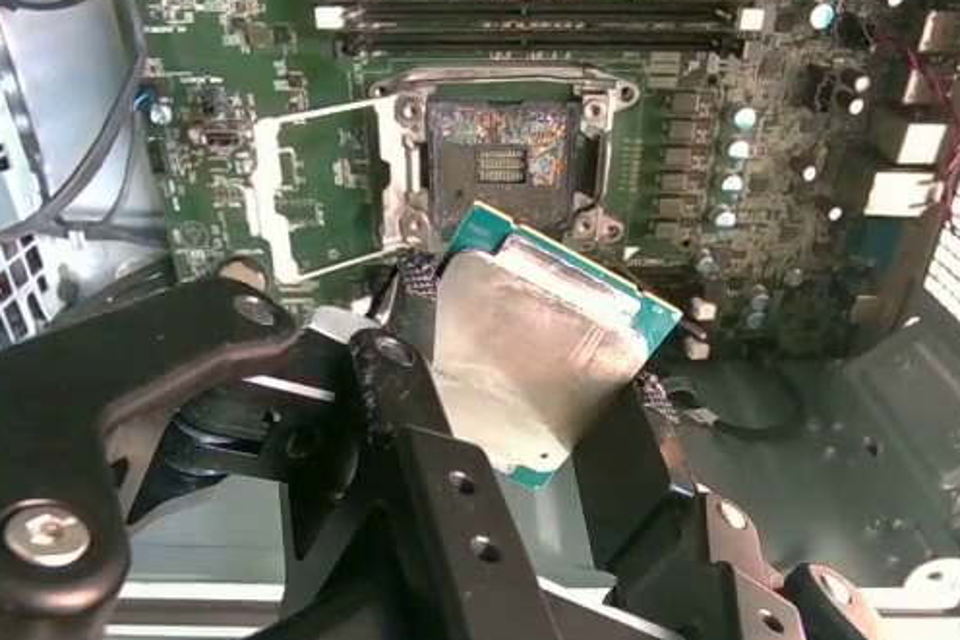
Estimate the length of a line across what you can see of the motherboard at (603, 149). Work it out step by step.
Physical span ≈ 29.9 cm
Edge pixels: (150, 149), (939, 149)
Span in pixels = 939 − 150 = 789 px
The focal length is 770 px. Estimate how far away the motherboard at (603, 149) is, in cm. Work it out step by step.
Depth = focal length × physical span / span in pixels = 770 × 29.9 / 789 = 29.2 cm
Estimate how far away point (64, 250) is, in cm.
35.1
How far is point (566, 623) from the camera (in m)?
0.084
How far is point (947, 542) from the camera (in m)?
0.234
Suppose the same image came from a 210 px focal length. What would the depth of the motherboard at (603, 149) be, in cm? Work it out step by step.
Depth = focal length × physical span / span in pixels = 210 × 29.9 / 789 = 8.0 cm
